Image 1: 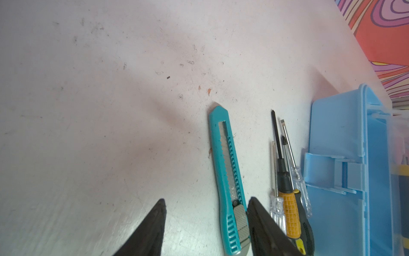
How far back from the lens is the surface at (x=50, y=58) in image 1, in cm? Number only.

10.3

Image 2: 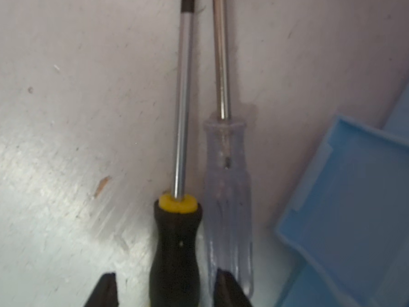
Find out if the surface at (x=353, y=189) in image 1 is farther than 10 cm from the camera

Yes

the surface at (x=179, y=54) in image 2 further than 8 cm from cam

Yes

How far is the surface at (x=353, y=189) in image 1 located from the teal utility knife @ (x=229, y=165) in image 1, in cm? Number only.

17.0

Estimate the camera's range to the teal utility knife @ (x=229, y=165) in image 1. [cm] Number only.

16.2

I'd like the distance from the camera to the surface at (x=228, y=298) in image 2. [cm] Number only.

8.5

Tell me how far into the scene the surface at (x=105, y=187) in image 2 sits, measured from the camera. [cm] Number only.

11.7

